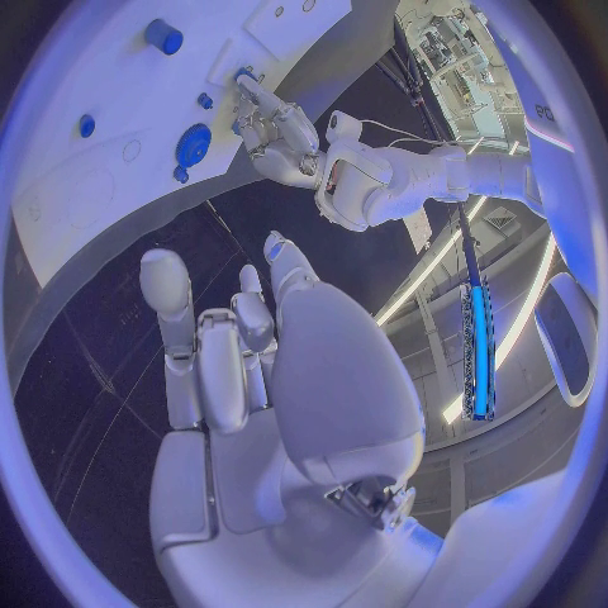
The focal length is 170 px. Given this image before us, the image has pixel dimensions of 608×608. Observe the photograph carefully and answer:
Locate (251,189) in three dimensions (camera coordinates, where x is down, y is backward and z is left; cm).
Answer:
(-51.5, -86.7, 26.6)

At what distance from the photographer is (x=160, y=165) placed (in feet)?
0.533

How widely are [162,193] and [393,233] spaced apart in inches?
48.79

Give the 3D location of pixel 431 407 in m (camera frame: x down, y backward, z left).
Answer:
(1.281, -1.971, -2.034)

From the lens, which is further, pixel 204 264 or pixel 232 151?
pixel 204 264

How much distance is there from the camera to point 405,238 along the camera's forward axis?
1058mm

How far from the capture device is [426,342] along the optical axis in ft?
7.727

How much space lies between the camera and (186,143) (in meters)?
0.167

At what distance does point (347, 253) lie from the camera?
3.574 feet

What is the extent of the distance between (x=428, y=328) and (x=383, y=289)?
164.8 centimetres

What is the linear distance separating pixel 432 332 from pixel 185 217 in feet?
9.681

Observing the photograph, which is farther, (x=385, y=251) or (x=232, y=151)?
(x=385, y=251)

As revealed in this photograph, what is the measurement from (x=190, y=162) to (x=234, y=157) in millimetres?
178

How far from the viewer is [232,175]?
15.77 inches

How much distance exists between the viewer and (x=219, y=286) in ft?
2.851

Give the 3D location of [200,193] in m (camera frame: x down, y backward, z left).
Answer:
(-0.203, -0.327, 0.226)

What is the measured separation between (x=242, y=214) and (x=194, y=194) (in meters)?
0.667

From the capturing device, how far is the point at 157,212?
9.06 inches

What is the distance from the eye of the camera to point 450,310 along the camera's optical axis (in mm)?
2256

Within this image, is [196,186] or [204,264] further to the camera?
[204,264]

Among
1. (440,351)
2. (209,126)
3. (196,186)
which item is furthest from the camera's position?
(440,351)

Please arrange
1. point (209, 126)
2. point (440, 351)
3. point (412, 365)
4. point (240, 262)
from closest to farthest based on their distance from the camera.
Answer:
1. point (209, 126)
2. point (240, 262)
3. point (440, 351)
4. point (412, 365)

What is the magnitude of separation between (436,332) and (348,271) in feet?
6.330
